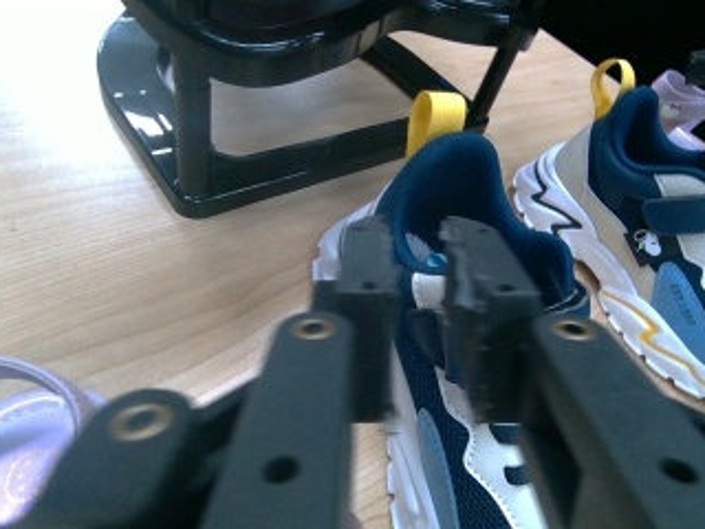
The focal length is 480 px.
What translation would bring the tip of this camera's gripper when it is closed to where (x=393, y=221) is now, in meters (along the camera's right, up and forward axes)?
(0.004, 0.013, 0.085)

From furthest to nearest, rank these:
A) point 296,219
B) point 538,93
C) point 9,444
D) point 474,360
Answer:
1. point 538,93
2. point 296,219
3. point 9,444
4. point 474,360

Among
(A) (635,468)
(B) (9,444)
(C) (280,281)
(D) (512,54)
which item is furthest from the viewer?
(D) (512,54)

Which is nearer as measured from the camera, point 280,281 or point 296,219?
point 280,281

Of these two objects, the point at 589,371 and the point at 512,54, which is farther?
the point at 512,54

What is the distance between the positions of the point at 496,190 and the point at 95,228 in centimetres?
20.1

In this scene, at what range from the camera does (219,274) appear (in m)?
0.252

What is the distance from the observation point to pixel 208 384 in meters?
0.213

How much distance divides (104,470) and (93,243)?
0.219 m

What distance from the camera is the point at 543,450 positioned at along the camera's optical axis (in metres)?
0.074

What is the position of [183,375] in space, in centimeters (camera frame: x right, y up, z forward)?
(-7.3, -4.9, 21.4)

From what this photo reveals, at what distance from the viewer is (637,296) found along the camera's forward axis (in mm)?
277

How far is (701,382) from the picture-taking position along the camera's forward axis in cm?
25.6

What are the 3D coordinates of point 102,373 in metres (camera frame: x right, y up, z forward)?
(-0.104, -0.046, 0.207)

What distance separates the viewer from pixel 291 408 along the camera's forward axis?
61 millimetres

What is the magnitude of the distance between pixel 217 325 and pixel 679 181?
0.841 feet

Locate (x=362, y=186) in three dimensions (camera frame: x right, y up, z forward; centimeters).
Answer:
(0.7, 5.3, 32.2)

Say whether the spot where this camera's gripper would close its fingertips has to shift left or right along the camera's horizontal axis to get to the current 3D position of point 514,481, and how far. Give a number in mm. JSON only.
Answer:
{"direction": "right", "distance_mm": 41}

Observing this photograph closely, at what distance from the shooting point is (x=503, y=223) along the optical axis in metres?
0.208

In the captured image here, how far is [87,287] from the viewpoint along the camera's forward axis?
0.231 meters

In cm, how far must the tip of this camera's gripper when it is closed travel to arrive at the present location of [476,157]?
10.8

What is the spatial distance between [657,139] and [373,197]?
0.591ft

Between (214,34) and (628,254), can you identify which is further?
(628,254)

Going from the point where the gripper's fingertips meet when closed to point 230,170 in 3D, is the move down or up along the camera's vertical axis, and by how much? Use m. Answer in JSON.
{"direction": "up", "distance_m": 0.050}

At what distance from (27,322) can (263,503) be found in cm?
21.1

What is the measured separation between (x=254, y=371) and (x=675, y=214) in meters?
0.236

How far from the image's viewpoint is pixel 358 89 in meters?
0.400
